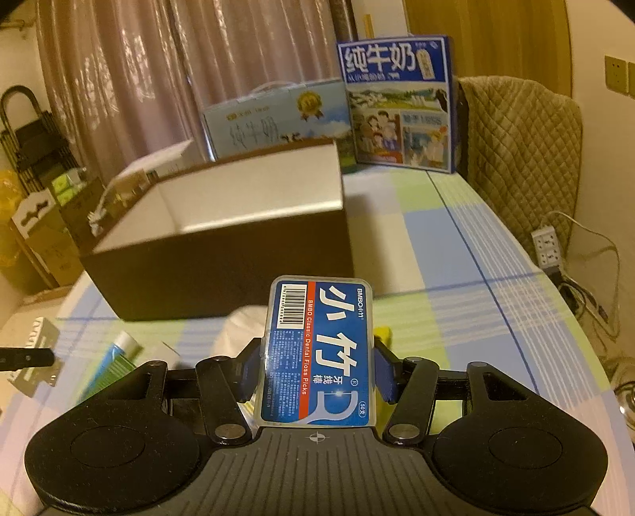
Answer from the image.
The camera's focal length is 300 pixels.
how far away is the brown box at (203, 244) from the barcode at (292, 307)
Measure in inches.
7.0 in
Can you tell how far the brown box at (203, 244) is from the camera, in inches?
10.9 in
How wide is the barcode at (292, 307) where the fingers would close on it, in inches?
0.5 in
please estimate depth for the barcode at (292, 307)
Measure in inches.
5.3 in
